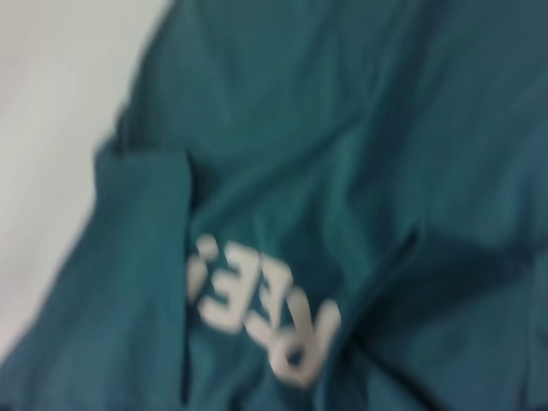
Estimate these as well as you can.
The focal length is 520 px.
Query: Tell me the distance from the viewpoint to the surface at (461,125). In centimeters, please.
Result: approx. 30.0 centimetres
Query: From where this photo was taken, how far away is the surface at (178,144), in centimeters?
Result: approx. 40.4 centimetres
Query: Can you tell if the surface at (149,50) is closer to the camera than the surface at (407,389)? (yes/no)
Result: no
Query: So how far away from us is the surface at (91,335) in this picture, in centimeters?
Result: approx. 37.4 centimetres
